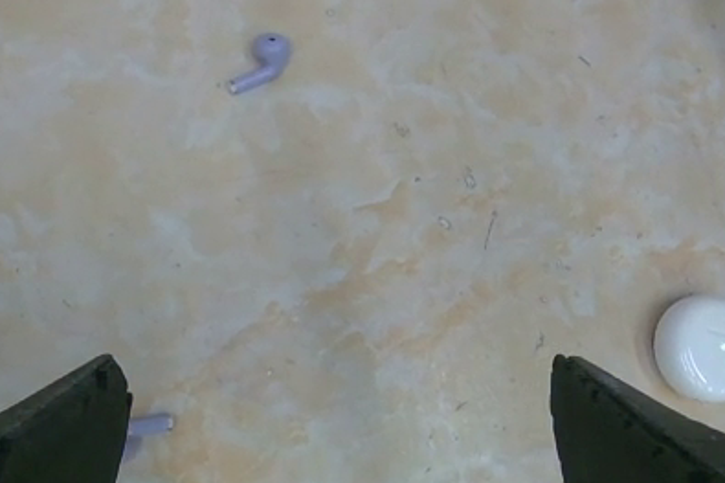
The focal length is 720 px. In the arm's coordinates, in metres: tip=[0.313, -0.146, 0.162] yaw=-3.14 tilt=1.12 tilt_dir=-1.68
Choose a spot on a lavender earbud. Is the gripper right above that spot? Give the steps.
Lavender earbud: pixel (272, 48)
Spot straight below the gripper: (265, 414)
Error right in the image ≈ -0.004 m
Error up in the image ≈ 0.154 m
Image right, in the arm's axes = (cos(yaw), sin(yaw)) = (cos(-3.14), sin(-3.14)) = (-1.000, -0.002)
Image up, in the arm's axes = (-sin(yaw), cos(yaw)) = (0.002, -1.000)
Move = error right * image right + error up * image up = -0.004 * (-1.000, -0.002) + 0.154 * (0.002, -1.000) = (0.004, -0.154) m
New position = tip + move = (0.313, -0.146) + (0.004, -0.154) = (0.317, -0.300) m
Distance to move = sqrt(0.004^2 + (-0.154)^2) = 0.154 m
Lined up (within 0.02 m)? 0.154 >= 0.02, so no
